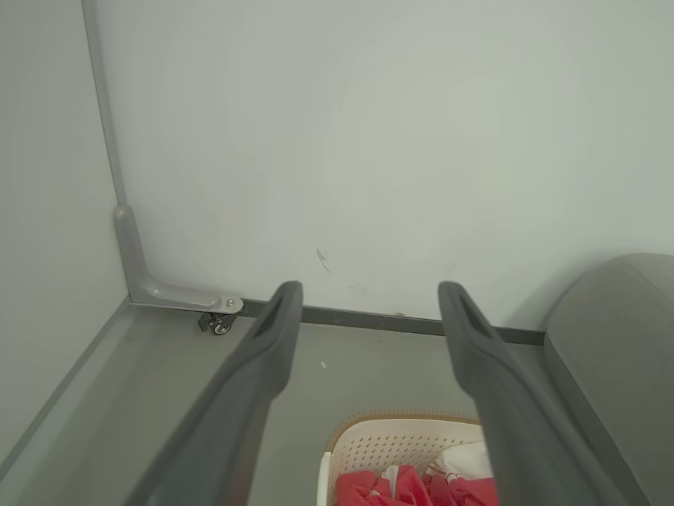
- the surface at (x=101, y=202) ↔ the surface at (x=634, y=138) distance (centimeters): 85.0
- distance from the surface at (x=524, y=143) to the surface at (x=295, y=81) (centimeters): 37.0
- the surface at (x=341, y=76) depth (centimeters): 48.6
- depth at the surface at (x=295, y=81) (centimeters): 49.4
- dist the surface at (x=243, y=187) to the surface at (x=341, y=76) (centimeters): 23.9
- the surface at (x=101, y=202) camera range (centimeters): 53.6
